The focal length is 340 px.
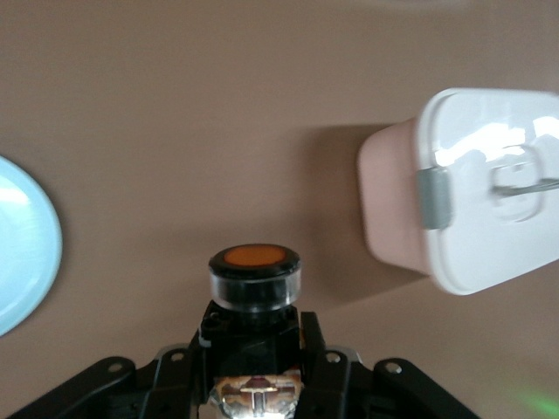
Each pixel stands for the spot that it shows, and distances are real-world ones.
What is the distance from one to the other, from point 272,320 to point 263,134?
340 mm

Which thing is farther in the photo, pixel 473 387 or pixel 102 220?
pixel 473 387

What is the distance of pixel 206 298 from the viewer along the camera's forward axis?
39.8cm

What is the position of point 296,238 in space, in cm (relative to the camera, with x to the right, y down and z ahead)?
(1.9, 3.4, 45.3)

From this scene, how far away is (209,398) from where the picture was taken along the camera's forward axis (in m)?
0.13

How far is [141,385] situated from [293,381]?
0.168 feet

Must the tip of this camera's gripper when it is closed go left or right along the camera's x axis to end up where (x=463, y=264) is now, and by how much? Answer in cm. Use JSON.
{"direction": "right", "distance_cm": 21.1}

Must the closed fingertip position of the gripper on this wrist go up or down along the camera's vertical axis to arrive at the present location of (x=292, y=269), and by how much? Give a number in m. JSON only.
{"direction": "up", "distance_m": 0.042}

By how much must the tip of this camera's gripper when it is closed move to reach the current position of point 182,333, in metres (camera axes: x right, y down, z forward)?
(-0.104, 0.075, 0.221)

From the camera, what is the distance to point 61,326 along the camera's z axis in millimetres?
333

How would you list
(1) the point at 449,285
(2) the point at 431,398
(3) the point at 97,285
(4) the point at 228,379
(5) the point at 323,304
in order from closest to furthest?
(2) the point at 431,398 → (4) the point at 228,379 → (3) the point at 97,285 → (1) the point at 449,285 → (5) the point at 323,304

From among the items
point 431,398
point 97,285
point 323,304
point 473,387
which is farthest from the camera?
point 473,387

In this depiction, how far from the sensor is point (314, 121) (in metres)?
0.47

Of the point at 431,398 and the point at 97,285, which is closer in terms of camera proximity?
the point at 431,398

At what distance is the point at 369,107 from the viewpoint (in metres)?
0.51

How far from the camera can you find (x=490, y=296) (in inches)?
25.38

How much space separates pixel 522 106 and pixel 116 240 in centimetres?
51.7

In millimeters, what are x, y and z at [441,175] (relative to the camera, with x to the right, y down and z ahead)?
(167, -39, 354)

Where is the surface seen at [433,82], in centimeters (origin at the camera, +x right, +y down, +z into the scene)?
(25.8, -22.3, 57.2)

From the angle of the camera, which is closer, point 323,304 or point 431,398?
point 431,398

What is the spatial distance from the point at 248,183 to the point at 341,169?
5.64 inches

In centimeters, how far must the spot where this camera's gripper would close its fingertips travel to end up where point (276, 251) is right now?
5.3

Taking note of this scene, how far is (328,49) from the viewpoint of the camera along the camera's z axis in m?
0.48

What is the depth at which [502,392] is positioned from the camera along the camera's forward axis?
66.2 centimetres

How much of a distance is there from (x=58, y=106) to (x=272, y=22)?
0.27m

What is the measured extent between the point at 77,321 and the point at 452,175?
42.1cm

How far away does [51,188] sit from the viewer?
0.33m
